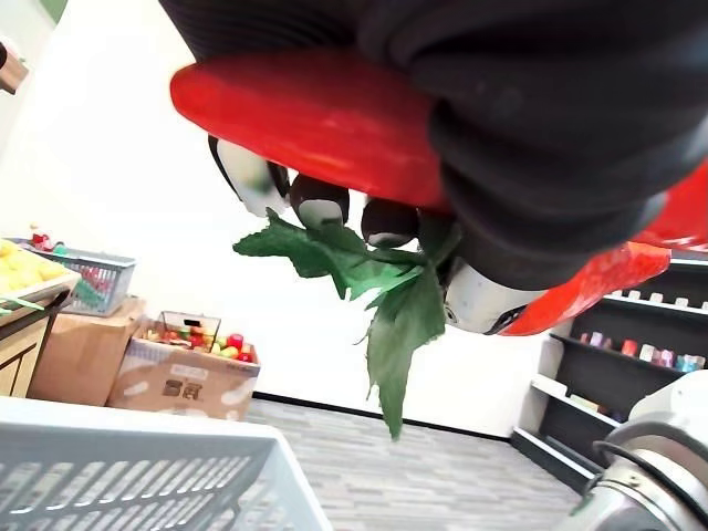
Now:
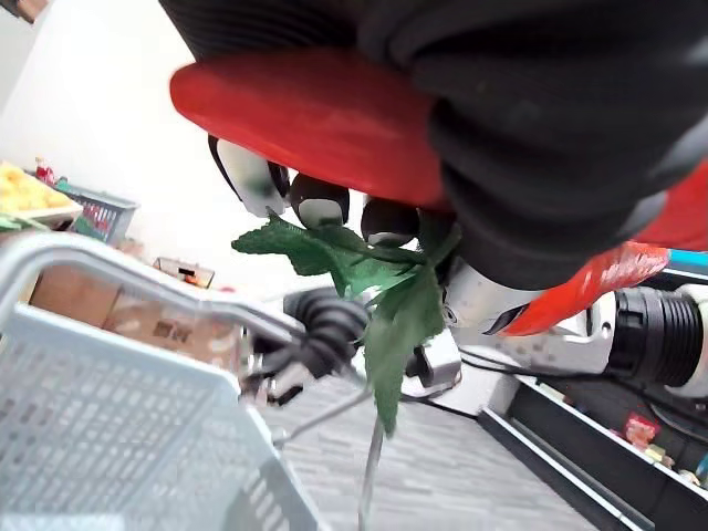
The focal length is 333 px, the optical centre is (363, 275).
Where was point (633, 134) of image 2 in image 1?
on the gripper
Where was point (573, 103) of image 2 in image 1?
on the gripper
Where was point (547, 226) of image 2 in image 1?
on the gripper
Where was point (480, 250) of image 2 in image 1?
on the gripper
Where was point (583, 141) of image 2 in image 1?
on the gripper
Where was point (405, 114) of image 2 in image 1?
on the gripper
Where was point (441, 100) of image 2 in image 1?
on the gripper
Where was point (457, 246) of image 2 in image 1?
on the gripper
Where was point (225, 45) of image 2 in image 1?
on the gripper
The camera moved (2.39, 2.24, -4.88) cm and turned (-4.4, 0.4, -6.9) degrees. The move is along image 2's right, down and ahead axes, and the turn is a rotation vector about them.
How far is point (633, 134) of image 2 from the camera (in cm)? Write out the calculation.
Match in image 1: it moves with the camera, so can't triangulate
Depth by eye ≈ 4.8 cm
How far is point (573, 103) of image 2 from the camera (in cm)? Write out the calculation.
Match in image 1: it moves with the camera, so can't triangulate
Depth by eye ≈ 4.6 cm
